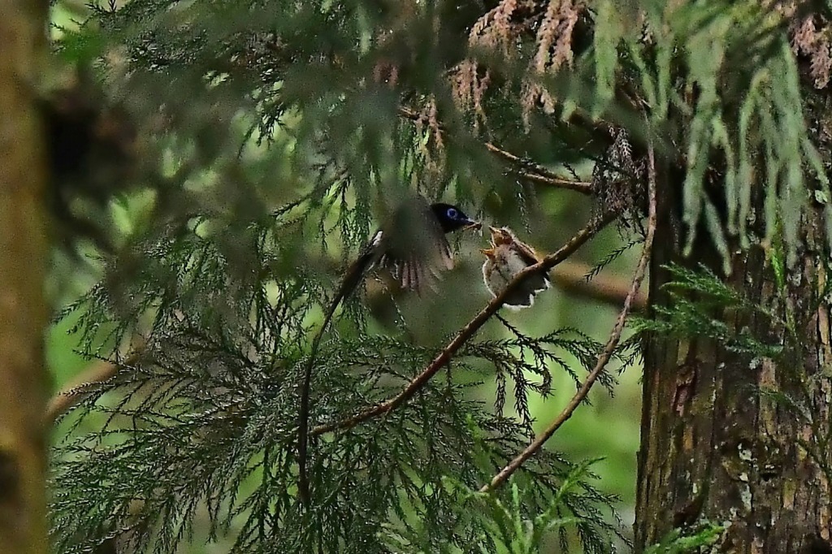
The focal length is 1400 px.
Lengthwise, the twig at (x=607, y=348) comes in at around 1.2 feet.
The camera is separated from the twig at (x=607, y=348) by 4.3 feet.
